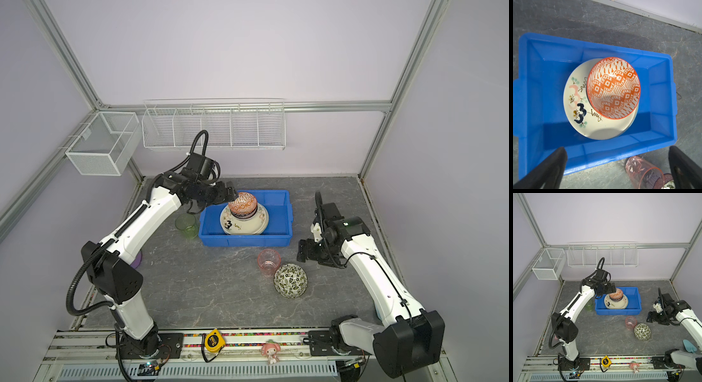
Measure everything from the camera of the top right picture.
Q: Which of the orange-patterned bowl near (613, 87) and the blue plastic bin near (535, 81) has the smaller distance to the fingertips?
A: the orange-patterned bowl
